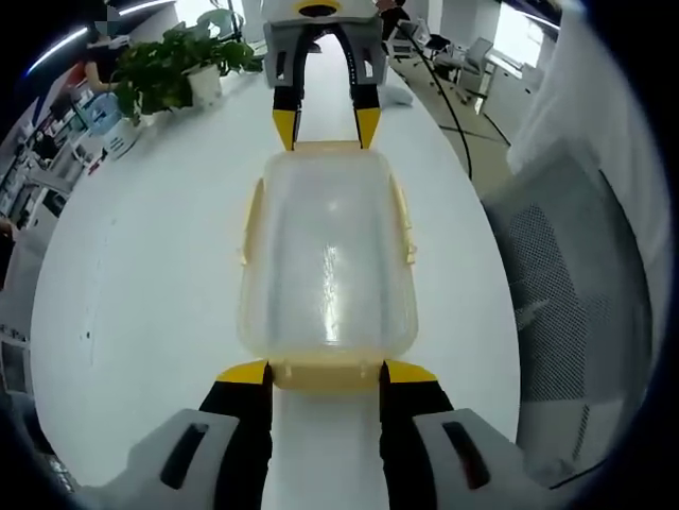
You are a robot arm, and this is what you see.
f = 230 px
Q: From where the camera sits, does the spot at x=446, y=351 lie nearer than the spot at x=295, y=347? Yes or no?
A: No.
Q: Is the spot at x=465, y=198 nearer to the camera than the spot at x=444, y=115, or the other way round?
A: spot at x=465, y=198
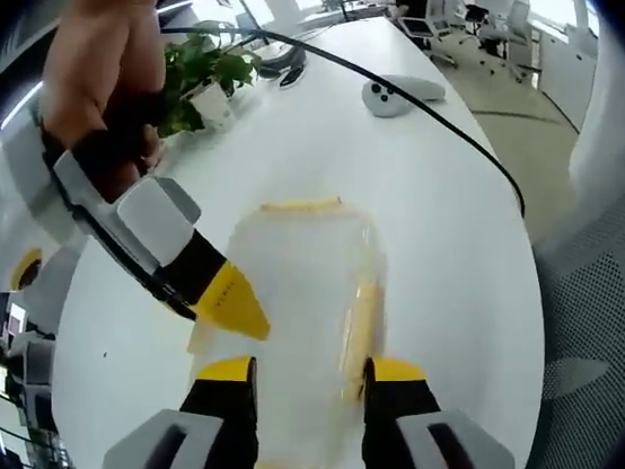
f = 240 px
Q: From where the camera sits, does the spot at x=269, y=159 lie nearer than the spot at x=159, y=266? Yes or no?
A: No.
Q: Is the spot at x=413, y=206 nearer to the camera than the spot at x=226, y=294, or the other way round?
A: spot at x=226, y=294
